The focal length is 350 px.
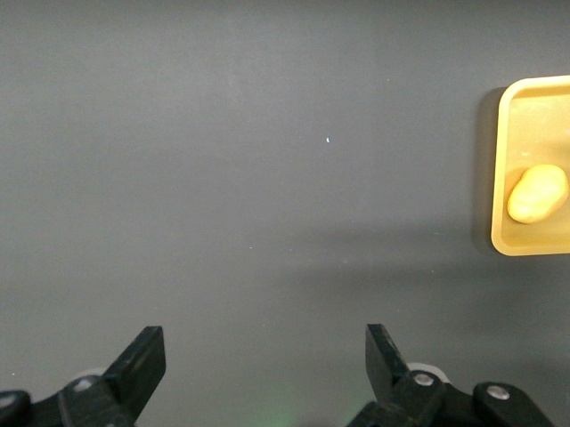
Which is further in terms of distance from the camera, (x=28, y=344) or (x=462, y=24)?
(x=28, y=344)

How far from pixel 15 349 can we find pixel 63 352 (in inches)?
3.57

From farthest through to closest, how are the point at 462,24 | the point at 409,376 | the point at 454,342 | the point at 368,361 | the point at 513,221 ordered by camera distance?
the point at 454,342, the point at 513,221, the point at 462,24, the point at 368,361, the point at 409,376

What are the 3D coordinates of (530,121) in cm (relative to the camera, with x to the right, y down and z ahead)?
(36.6, -14.5, 51.6)

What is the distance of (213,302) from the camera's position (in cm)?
60.4

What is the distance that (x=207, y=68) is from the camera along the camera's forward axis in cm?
52.1

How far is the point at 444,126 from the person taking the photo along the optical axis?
20.69 inches

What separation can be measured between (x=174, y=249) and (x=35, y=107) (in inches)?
12.35

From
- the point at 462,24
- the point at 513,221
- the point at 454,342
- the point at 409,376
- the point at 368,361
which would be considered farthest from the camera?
the point at 454,342

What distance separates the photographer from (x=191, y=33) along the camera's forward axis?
0.512 m

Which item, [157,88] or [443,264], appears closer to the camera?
[157,88]

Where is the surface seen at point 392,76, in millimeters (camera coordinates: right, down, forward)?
(156, -211, 513)

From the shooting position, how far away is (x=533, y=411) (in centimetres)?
9.0

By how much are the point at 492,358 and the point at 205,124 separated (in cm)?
63.4

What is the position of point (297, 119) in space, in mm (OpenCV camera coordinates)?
(16, -151, 533)

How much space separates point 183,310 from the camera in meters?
0.610

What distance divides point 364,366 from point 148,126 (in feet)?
1.810

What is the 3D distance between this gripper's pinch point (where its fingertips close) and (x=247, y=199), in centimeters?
41.3

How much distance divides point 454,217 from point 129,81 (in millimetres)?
556

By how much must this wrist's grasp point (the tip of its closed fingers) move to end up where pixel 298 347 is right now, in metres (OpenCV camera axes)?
(0.030, 0.171, 0.452)

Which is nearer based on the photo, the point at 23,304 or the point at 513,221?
the point at 513,221

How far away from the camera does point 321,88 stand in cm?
52.1

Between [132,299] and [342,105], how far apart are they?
1.596 ft

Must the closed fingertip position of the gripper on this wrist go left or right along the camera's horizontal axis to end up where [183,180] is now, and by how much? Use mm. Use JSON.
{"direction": "left", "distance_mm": 160}

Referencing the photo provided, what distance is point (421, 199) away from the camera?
21.70 inches

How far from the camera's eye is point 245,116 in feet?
1.753

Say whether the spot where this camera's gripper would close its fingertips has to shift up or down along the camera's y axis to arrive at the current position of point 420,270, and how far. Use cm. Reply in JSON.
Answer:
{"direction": "down", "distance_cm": 2.8}
